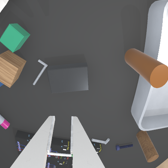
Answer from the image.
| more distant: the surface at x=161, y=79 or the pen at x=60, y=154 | The pen at x=60, y=154. |
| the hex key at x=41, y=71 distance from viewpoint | 20.3 centimeters. |
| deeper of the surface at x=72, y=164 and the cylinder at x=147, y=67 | The surface at x=72, y=164. |
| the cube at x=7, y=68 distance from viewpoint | 16.0 centimeters. |
